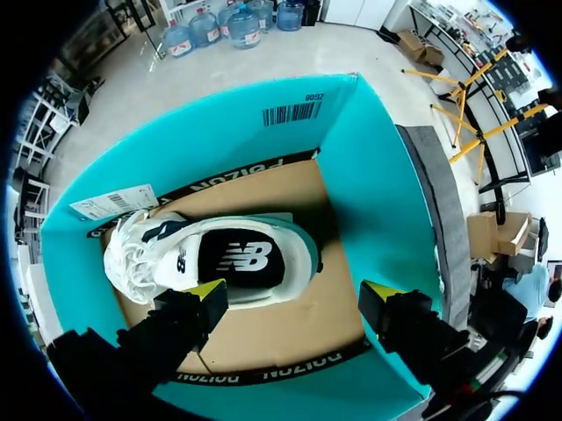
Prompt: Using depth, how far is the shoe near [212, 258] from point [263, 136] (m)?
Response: 0.126

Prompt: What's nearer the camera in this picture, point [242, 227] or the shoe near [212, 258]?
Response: point [242, 227]

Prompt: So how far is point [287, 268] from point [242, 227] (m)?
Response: 0.047

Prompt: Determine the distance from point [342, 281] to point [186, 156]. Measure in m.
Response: 0.221

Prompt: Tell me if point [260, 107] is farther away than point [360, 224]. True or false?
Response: False.

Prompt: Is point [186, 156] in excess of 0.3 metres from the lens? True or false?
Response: False.

